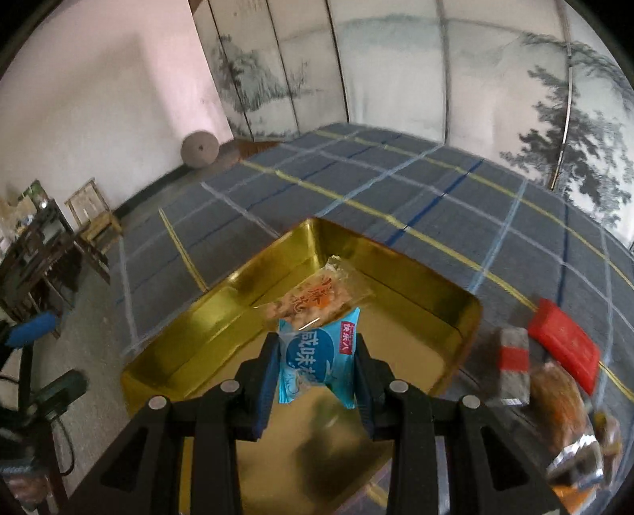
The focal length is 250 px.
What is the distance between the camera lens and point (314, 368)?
0.322ft

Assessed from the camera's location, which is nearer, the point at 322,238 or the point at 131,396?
the point at 131,396

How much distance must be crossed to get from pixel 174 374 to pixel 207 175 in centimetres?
260.5

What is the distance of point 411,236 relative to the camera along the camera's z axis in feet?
0.882

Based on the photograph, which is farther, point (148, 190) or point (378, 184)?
point (148, 190)

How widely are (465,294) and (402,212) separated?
0.579 feet

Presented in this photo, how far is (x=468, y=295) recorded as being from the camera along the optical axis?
0.481 feet

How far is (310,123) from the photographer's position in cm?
136.4

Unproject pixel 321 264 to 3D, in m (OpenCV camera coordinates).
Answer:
(0.005, 0.007, 0.256)

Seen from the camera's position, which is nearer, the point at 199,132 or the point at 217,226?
the point at 217,226

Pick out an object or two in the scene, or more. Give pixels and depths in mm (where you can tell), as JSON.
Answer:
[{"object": "light blue snack packet", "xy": [318, 357], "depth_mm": 100}, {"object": "red band", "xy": [513, 365]}, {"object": "flat red packet", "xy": [563, 343]}]

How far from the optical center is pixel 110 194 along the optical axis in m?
2.065

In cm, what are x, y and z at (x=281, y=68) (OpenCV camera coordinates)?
(-20.8, -118.3, 118.4)

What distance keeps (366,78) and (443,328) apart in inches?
44.73

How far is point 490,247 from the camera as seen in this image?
0.239 meters

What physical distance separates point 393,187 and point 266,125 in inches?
63.93

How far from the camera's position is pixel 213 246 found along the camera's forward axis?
31.4 cm

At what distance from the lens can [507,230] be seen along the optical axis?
253mm
